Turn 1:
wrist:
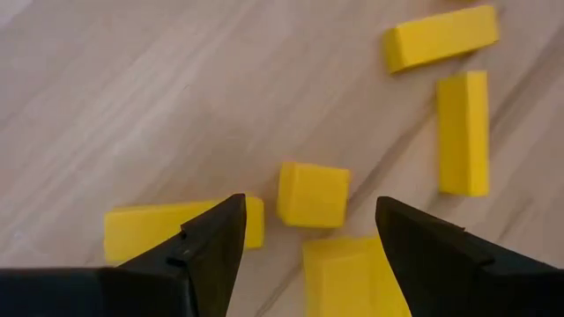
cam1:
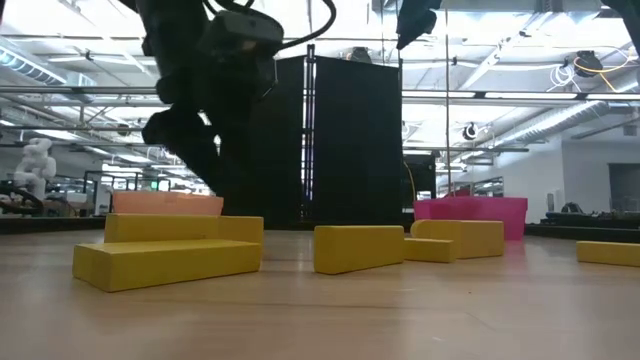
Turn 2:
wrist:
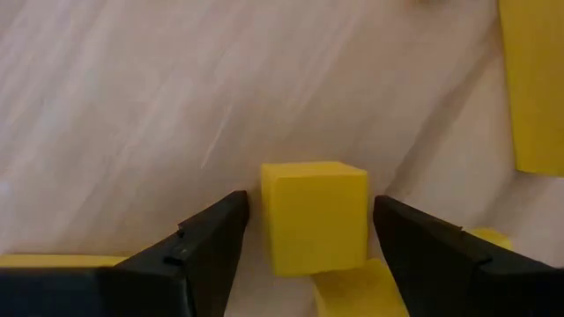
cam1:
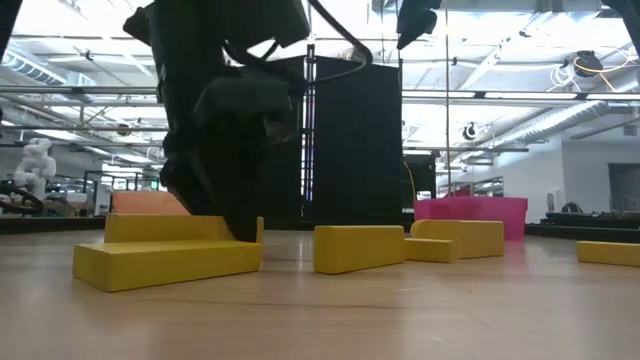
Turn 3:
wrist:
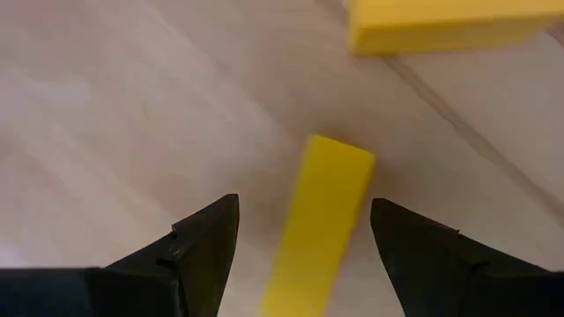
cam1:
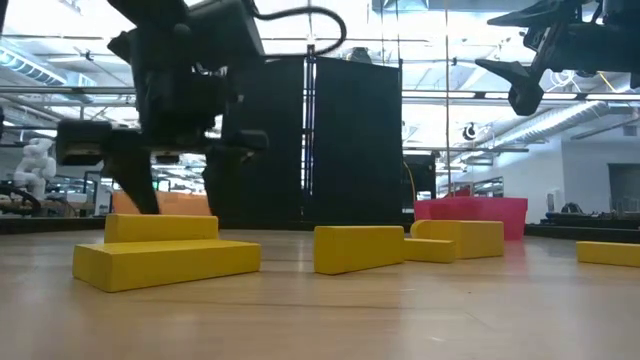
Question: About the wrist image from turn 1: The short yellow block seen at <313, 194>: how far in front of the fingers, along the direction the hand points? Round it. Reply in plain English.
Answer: Approximately 0.03 meters.

